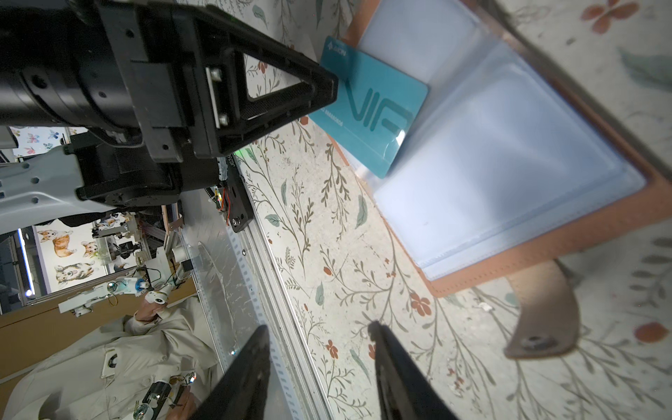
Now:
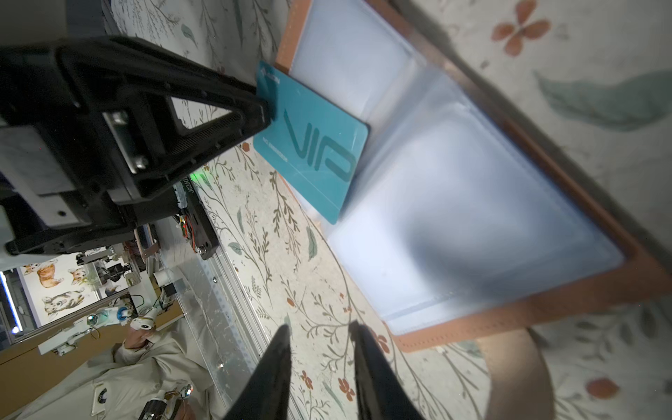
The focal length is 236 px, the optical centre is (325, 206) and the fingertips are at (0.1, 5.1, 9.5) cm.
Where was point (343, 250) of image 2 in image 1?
[388, 204]
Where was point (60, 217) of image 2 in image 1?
[163, 151]
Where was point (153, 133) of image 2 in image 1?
[235, 94]
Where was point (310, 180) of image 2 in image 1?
[363, 139]
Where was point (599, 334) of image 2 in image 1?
[653, 281]
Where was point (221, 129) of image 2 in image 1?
[291, 100]
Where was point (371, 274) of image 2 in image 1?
[413, 225]
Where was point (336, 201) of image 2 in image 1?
[387, 156]
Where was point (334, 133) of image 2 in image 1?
[394, 95]
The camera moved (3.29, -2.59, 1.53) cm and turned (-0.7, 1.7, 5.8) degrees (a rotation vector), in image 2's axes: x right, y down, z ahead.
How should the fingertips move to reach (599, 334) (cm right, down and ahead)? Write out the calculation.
Match in image 1: (653, 281)
Lens distortion: small
Corrected for the turn = (653, 281) rotated by (0.7, -1.7, -5.8) degrees = (638, 243)
Disparity in y = 243 - 334 = -91 px
Pixels from centre = 243 - 206 = 37 px
Depth = (focal length * move down - pixels from centre * move ahead) / disparity = (236 * (-2.59) - 37 * 1.53) / (-91) = (-611.24 - 56.61) / (-91) = -667.85 / (-91) = 7.3 cm
Right of the camera: about 8.6 cm
Down from the camera: about 3.7 cm
Offset = (right, down, depth) - fingertips = (8.6, 3.7, 7.3) - (0.1, 5.1, 9.5) = (8.5, -1.4, -2.2) cm
Between the fingers? no
